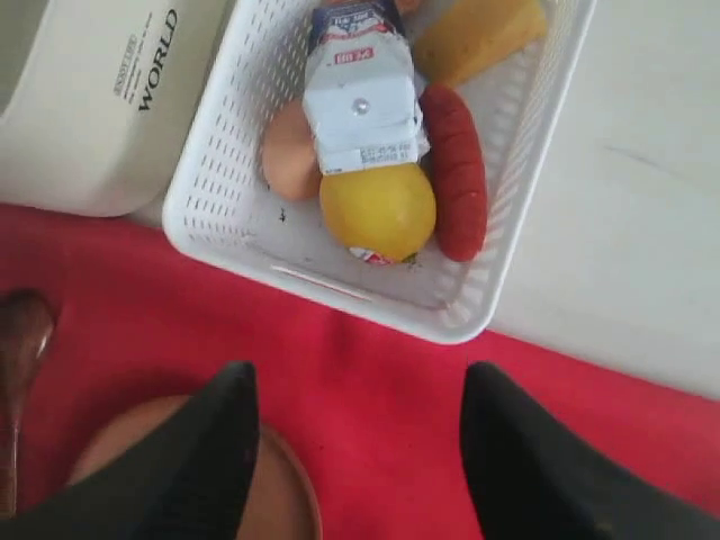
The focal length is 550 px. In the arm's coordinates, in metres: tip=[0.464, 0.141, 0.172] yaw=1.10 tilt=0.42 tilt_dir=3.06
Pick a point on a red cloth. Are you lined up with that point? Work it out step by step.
Red cloth: pixel (363, 396)
Where the gripper would land: (399, 339)
Error right in the picture ≈ -0.023 m
Error up in the picture ≈ -0.042 m
Picture right, in the arm's axes = (cos(yaw), sin(yaw)) = (cos(1.10), sin(1.10)) = (0.454, 0.891)
Picture up, in the arm's axes = (-sin(yaw), cos(yaw)) = (-0.891, 0.454)
Move = error right × picture right + error up × picture up = -0.023 × (0.454, 0.891) + (-0.042) × (-0.891, 0.454) = (0.027, -0.040) m
Target = tip + move = (0.464, 0.141) + (0.027, -0.040) = (0.491, 0.101) m
Length of the move = √(0.027² + (-0.040)²) = 0.048 m
Lined up (within 0.02 m)? 0.048 ≥ 0.02, so no
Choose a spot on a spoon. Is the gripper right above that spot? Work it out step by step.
Spoon: pixel (26, 315)
Where the gripper would land: (399, 339)
Error right in the picture ≈ -0.224 m
Error up in the picture ≈ -0.004 m
Picture right, in the arm's axes = (cos(yaw), sin(yaw)) = (cos(1.10), sin(1.10)) = (0.454, 0.891)
Picture up, in the arm's axes = (-sin(yaw), cos(yaw)) = (-0.891, 0.454)
Move = error right × picture right + error up × picture up = -0.224 × (0.454, 0.891) + (-0.004) × (-0.891, 0.454) = (-0.098, -0.201) m
Target = tip + move = (0.464, 0.141) + (-0.098, -0.201) = (0.366, -0.060) m
Length of the move = √((-0.098)² + (-0.201)²) = 0.224 m
Lined up (within 0.02 m)? 0.224 ≥ 0.02, so no
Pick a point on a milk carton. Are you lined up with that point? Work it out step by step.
Milk carton: pixel (363, 113)
Where the gripper would land: (399, 339)
Error right in the picture ≈ -0.016 m
Error up in the picture ≈ 0.093 m
Picture right, in the arm's axes = (cos(yaw), sin(yaw)) = (cos(1.10), sin(1.10)) = (0.454, 0.891)
Picture up, in the arm's axes = (-sin(yaw), cos(yaw)) = (-0.891, 0.454)
Move = error right × picture right + error up × picture up = -0.016 × (0.454, 0.891) + 0.093 × (-0.891, 0.454) = (-0.090, 0.028) m
Target = tip + move = (0.464, 0.141) + (-0.090, 0.028) = (0.374, 0.169) m
Length of the move = √((-0.090)² + 0.028²) = 0.094 m
Lined up (within 0.02 m)? 0.094 ≥ 0.02, so no
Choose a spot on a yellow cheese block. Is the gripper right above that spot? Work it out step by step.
Yellow cheese block: pixel (476, 34)
Where the gripper would land: (399, 339)
Error right in the picture ≈ 0.032 m
Error up in the picture ≈ 0.149 m
Picture right, in the arm's axes = (cos(yaw), sin(yaw)) = (cos(1.10), sin(1.10)) = (0.454, 0.891)
Picture up, in the arm's axes = (-sin(yaw), cos(yaw)) = (-0.891, 0.454)
Move = error right × picture right + error up × picture up = 0.032 × (0.454, 0.891) + 0.149 × (-0.891, 0.454) = (-0.118, 0.096) m
Target = tip + move = (0.464, 0.141) + (-0.118, 0.096) = (0.346, 0.237) m
Length of the move = √((-0.118)² + 0.096²) = 0.152 m
Lined up (within 0.02 m)? 0.152 ≥ 0.02, so no
